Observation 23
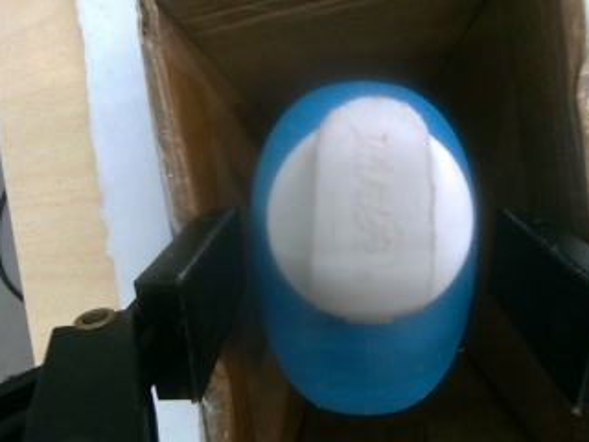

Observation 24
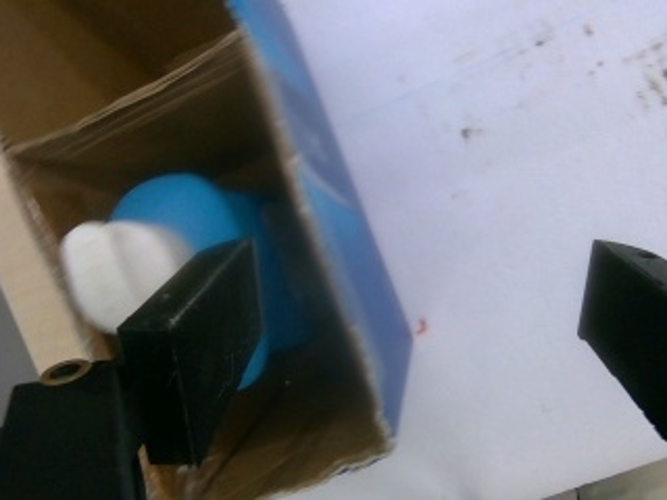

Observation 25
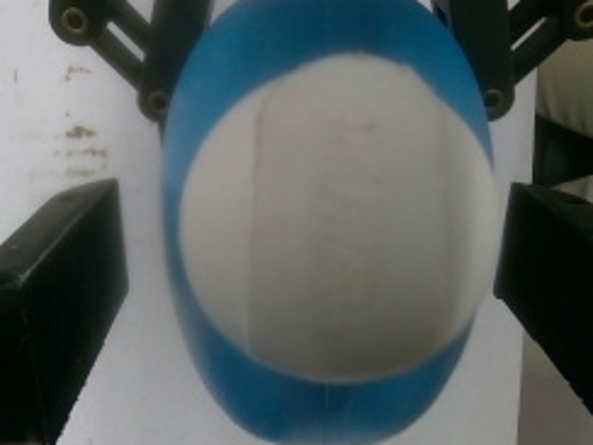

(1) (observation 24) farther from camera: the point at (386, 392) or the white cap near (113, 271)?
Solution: Looks like the point at (386, 392).
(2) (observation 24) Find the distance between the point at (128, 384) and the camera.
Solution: 7.3 centimeters from the camera.
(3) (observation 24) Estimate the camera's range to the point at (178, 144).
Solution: Depth: 21.7 centimeters.
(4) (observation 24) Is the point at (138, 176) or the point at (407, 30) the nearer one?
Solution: The point at (138, 176), I think.
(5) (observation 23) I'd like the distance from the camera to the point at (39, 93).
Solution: 30.6 centimeters, roughly.
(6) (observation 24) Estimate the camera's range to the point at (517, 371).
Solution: Around 29.9 centimeters.
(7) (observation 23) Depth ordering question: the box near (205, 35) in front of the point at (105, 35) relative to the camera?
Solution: Yes.
